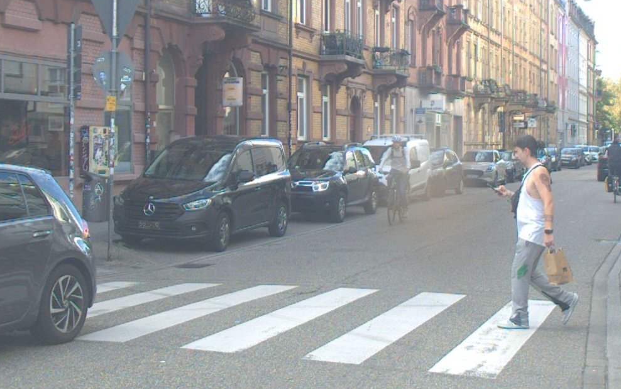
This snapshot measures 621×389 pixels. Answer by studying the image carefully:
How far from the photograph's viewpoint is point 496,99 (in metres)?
66.8

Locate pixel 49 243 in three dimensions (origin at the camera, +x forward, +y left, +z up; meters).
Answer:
(7.99, 2.04, -0.37)

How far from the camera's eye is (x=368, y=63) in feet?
134

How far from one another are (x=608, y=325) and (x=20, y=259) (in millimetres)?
5319

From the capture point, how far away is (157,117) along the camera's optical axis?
24.3 meters

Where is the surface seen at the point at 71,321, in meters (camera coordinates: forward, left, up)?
(8.15, 1.90, -0.96)

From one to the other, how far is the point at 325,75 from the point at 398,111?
1069cm

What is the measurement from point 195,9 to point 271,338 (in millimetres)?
18573

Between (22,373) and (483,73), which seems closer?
(22,373)

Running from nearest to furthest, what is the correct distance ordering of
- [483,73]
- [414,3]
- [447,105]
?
[414,3]
[447,105]
[483,73]

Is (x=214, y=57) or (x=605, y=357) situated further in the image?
(x=214, y=57)

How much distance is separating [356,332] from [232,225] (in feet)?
27.5

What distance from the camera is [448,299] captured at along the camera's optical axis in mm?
10880

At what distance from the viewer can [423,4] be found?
49.1 meters

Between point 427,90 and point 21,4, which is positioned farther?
point 427,90

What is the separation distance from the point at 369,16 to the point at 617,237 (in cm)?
2346

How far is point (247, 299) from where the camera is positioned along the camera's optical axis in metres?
10.7

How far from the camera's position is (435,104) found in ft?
160

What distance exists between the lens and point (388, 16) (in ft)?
143

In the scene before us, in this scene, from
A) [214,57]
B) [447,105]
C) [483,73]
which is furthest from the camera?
[483,73]

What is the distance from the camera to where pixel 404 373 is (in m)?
7.19

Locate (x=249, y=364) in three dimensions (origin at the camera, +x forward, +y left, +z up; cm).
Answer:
(741, 44, -117)

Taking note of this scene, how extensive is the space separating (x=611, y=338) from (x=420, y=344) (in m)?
1.70
